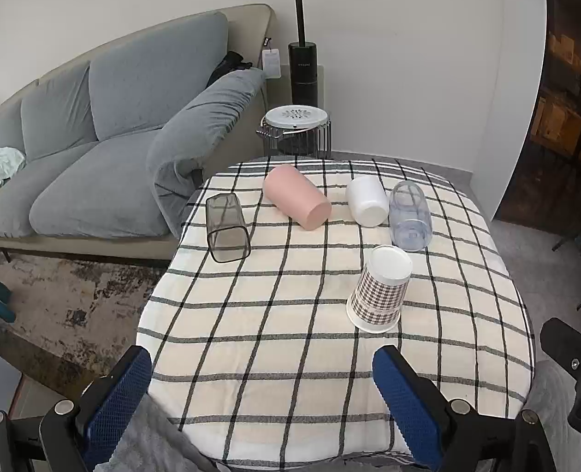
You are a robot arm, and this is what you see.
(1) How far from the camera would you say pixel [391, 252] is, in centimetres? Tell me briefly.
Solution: From the lens, pixel [391, 252] is about 30.8 cm away.
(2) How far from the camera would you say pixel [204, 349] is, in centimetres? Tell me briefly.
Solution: From the lens, pixel [204, 349] is about 31.6 cm away.
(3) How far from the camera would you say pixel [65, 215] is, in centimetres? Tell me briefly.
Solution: From the lens, pixel [65, 215] is about 74.4 cm away.
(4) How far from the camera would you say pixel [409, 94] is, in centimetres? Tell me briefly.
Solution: From the lens, pixel [409, 94] is about 123.6 cm away.
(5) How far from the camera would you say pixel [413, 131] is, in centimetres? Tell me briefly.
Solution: From the lens, pixel [413, 131] is about 137.4 cm away.
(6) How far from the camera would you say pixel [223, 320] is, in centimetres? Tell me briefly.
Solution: From the lens, pixel [223, 320] is about 34.6 cm away.
